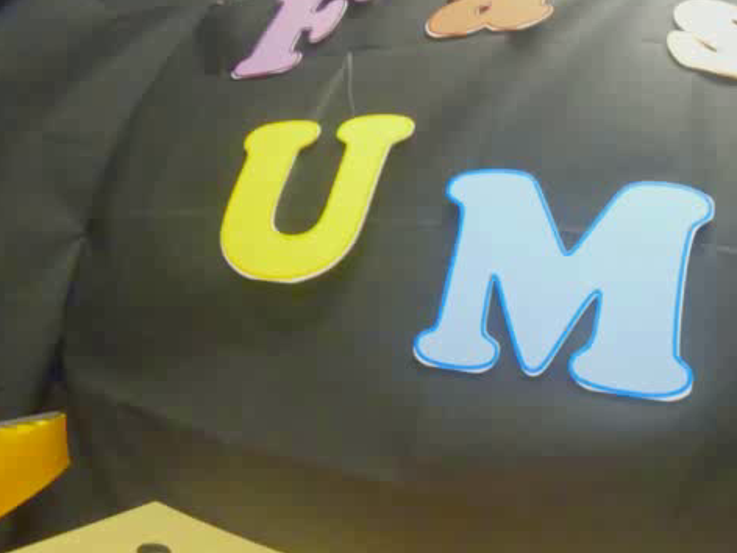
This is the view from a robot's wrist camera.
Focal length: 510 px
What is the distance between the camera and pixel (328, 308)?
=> 27.7 inches.
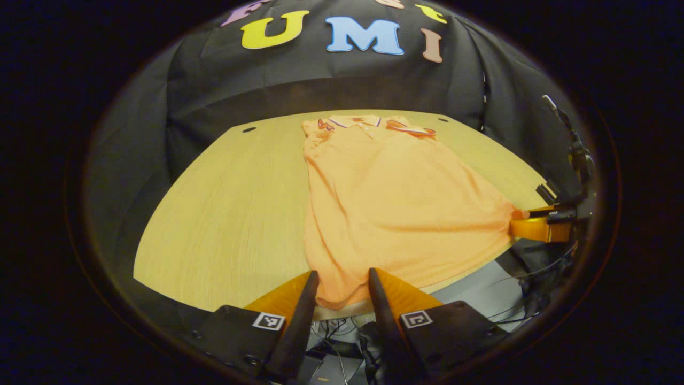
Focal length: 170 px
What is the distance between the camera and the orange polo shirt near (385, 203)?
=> 9.0 inches.
